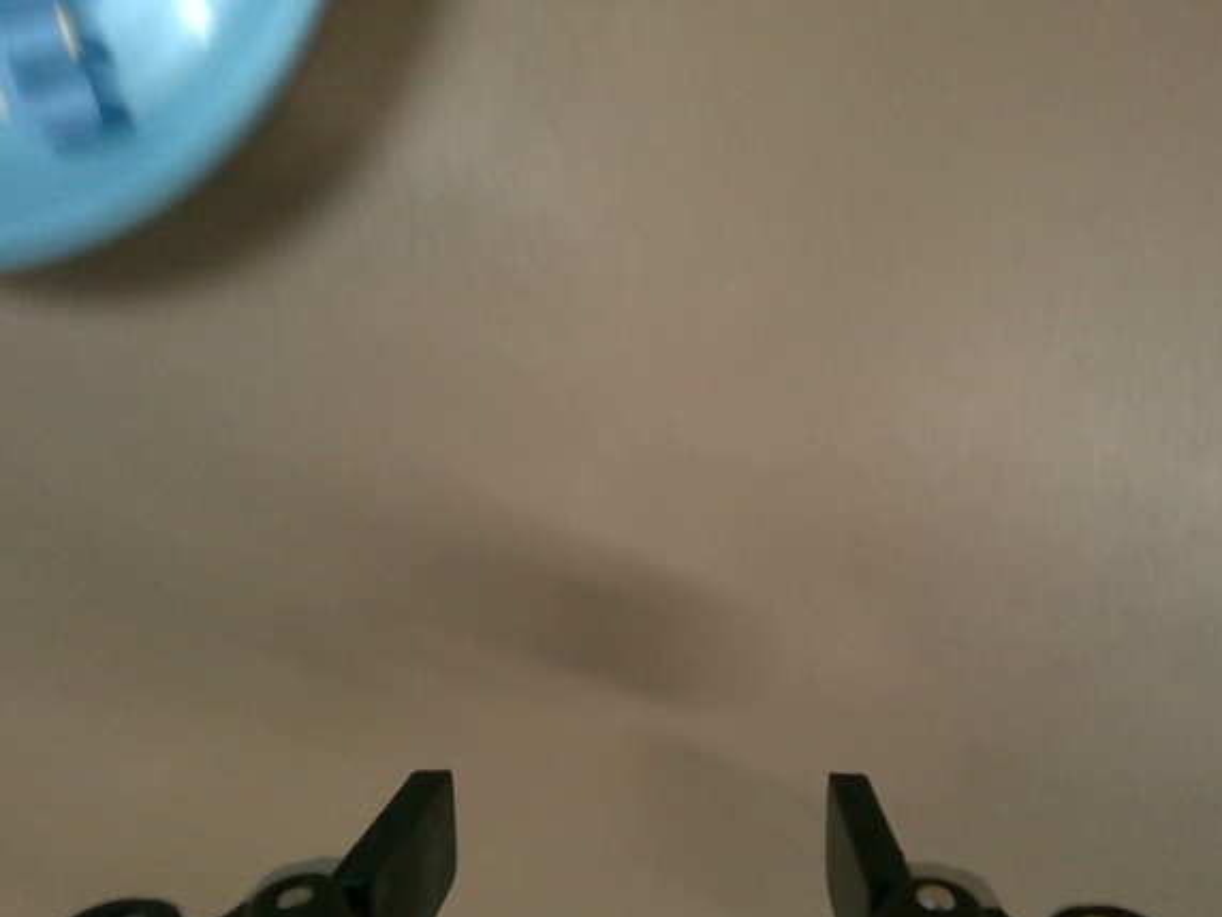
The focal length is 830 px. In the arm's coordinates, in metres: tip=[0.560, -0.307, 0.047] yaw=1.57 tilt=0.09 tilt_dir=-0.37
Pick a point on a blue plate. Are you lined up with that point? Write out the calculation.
Blue plate: at (124, 95)
Spot straight below the gripper: (657, 727)
Error right in the picture ≈ -0.114 m
Error up in the picture ≈ 0.153 m
Picture right, in the arm's axes = (cos(yaw), sin(yaw)) = (cos(1.57), sin(1.57)) = (0.001, 1.000)
Picture up, in the arm's axes = (-sin(yaw), cos(yaw)) = (-1.000, 0.001)
Move = error right * picture right + error up * picture up = -0.114 * (0.001, 1.000) + 0.153 * (-1.000, 0.001) = (-0.153, -0.114) m
Target = tip + move = (0.560, -0.307) + (-0.153, -0.114) = (0.407, -0.421) m
Distance to move = sqrt((-0.153)^2 + (-0.114)^2) = 0.191 m
Lined up (within 0.02 m)? 0.191 >= 0.02, so no
